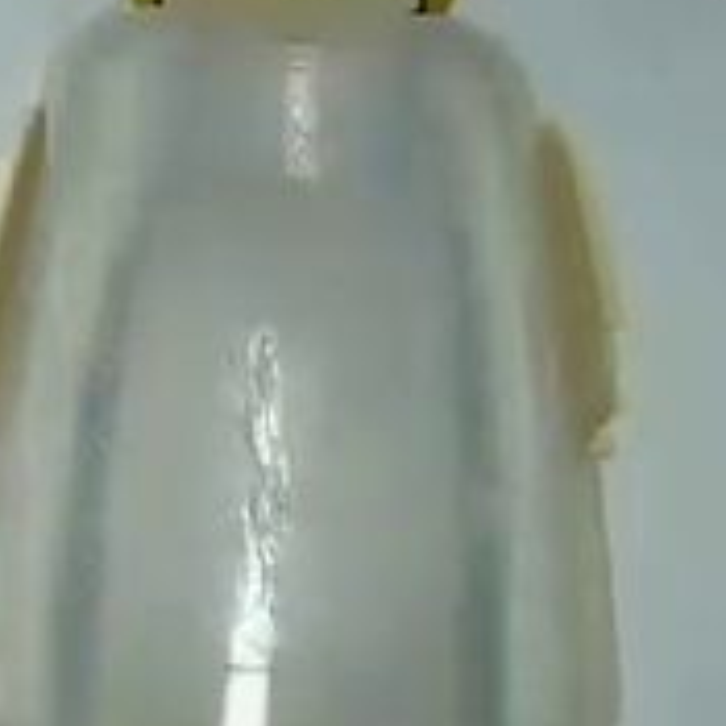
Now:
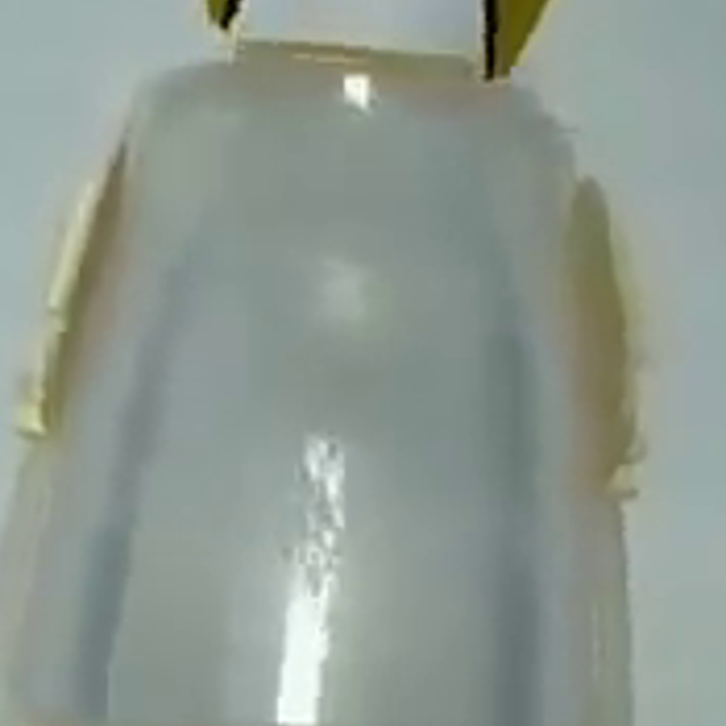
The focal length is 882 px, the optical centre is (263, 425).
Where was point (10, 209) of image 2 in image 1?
out of view
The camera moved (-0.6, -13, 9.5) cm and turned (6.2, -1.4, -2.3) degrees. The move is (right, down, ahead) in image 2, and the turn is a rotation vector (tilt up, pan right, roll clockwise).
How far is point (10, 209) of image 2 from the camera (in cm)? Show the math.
Match in image 1: out of view, so can't triangulate
Estimated depth ≈ 28.6 cm
